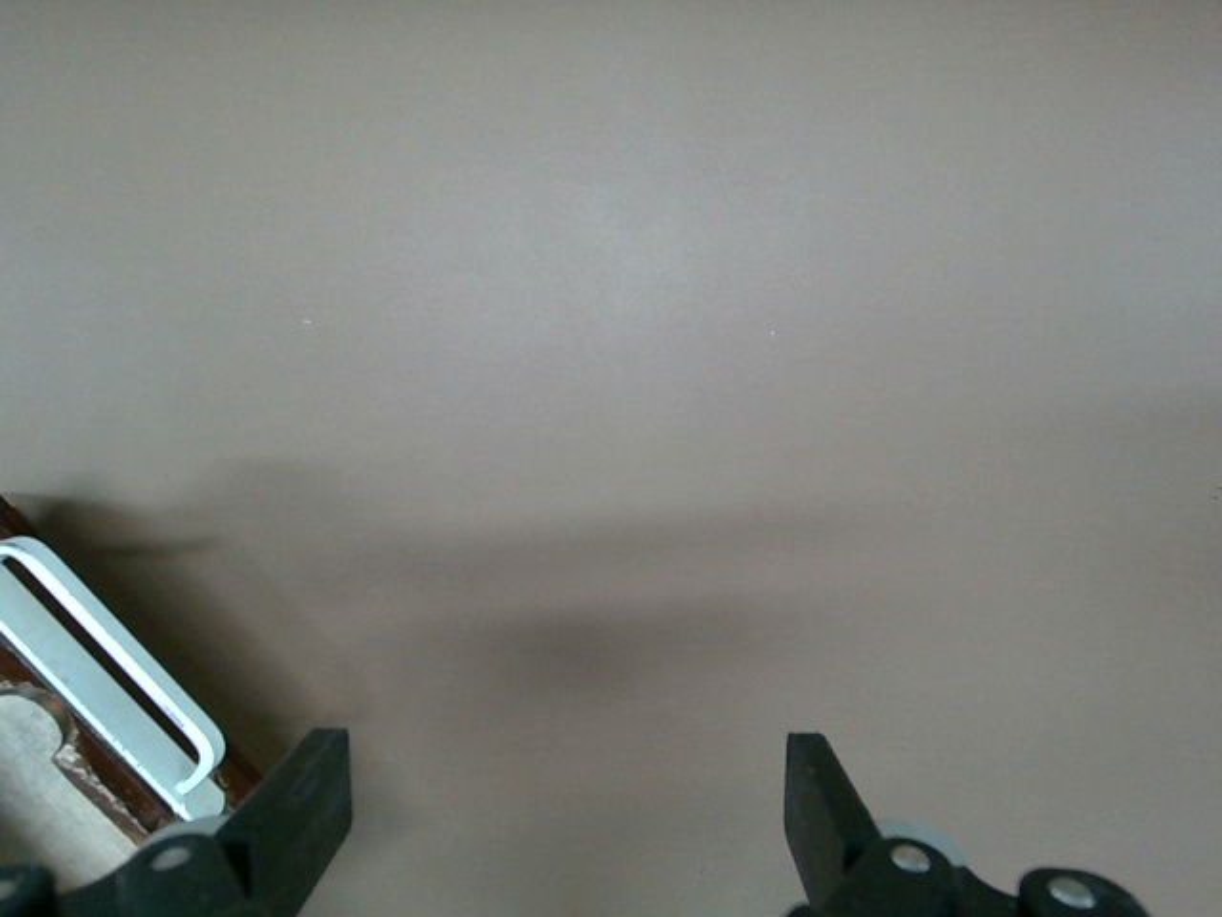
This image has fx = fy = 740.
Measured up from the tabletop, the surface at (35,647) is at 171 mm.
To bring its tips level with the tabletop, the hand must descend 392 mm.
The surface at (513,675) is 0 mm above the tabletop.
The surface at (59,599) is 154 mm above the tabletop.
